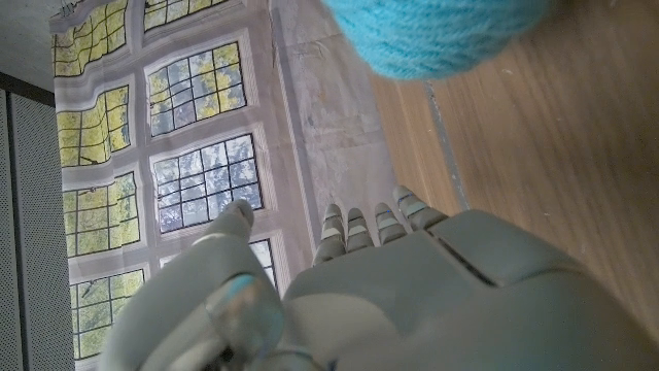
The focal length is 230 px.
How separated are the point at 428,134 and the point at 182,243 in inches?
21.80

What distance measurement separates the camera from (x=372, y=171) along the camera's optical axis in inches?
20.12

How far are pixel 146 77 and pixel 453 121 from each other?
754 millimetres

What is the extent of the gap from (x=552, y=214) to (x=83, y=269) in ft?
2.935

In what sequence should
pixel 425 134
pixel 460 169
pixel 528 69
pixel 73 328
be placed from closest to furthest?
pixel 528 69 < pixel 460 169 < pixel 425 134 < pixel 73 328

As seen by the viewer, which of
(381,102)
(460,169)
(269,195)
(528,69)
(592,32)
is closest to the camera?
(592,32)

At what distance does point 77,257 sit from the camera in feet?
1.946

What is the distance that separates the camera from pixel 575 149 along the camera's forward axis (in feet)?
0.364

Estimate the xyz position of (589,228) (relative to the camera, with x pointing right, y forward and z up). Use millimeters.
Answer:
(130, 113, -17)

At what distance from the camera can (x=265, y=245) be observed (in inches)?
19.88

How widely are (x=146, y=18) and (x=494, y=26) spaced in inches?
34.36

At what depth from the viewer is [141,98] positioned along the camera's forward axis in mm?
611

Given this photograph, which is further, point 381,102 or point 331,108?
point 331,108

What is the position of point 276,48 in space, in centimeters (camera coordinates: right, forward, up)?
(-11.7, 55.9, 31.8)

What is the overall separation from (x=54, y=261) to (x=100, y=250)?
0.130 metres

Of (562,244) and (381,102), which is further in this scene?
(381,102)

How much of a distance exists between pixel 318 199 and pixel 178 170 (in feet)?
1.158

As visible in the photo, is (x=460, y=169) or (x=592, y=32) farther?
(x=460, y=169)

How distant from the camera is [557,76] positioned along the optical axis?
4.37 inches

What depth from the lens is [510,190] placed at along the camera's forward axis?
0.528 feet

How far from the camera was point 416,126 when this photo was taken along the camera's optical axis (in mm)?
309

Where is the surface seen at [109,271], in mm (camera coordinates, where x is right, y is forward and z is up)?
(-558, 596, -192)

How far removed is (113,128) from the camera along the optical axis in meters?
0.619
